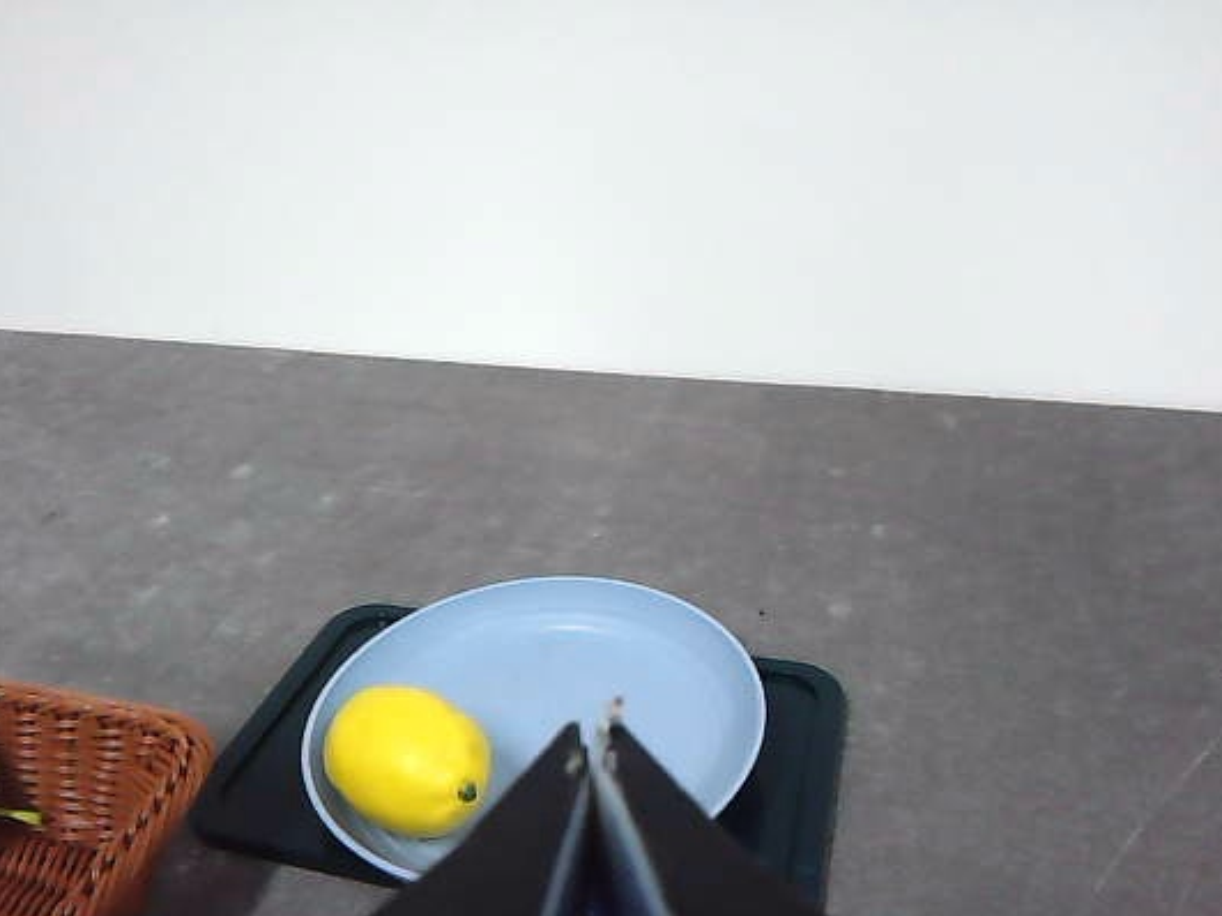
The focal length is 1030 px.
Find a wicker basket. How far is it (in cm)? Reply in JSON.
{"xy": [111, 772], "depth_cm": 42.2}
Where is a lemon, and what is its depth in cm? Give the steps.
Position in the image: (408, 758)
Opposite edges: (376, 822), (439, 697)
Apparent span = √((439 − 376)² + (822 − 697)²) = 140 px
Real span ≈ 5.3 cm
Distance from the camera = focal length × real span / apparent span = 1030 × 5.3 / 140 = 39.0 cm
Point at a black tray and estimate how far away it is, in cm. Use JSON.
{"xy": [256, 811], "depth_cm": 44.3}
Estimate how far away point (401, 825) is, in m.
0.400
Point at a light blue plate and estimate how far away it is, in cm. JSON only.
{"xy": [532, 657], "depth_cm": 51.0}
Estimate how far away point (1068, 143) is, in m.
0.650
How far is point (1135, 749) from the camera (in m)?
0.457
